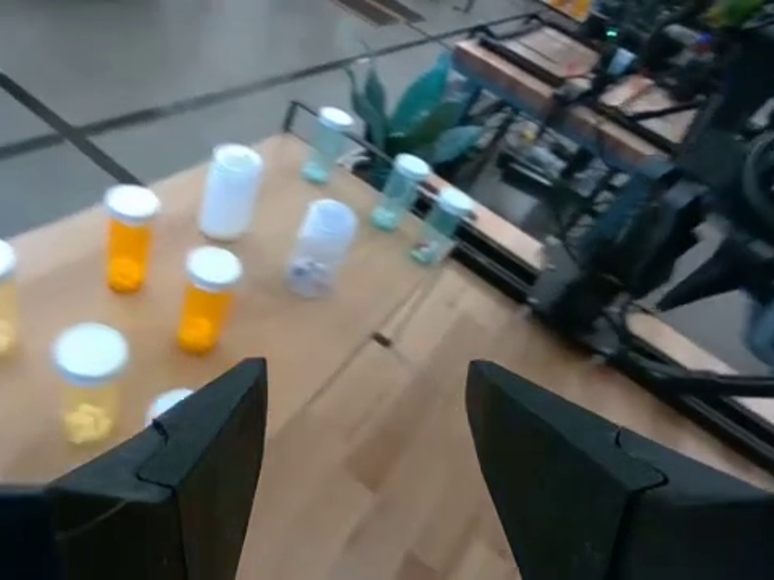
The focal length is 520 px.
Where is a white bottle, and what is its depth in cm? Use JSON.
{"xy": [234, 171], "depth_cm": 34.1}
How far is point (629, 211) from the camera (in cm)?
62.1
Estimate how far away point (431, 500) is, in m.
0.449
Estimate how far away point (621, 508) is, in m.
0.061
